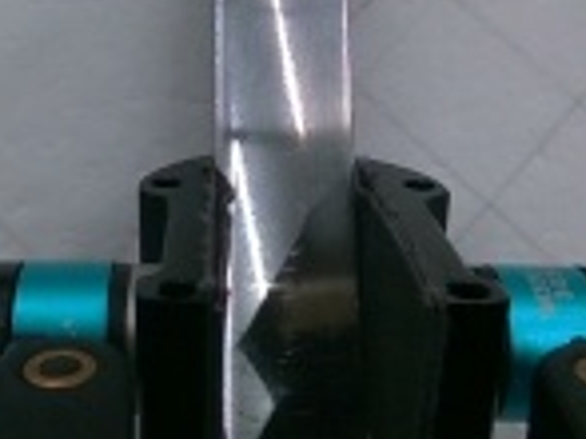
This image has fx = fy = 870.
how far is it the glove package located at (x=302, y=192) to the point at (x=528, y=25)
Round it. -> I don't see any glove package in this image.
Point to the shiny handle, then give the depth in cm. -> (x=277, y=13), 11cm
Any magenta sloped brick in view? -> No
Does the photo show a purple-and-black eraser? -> No
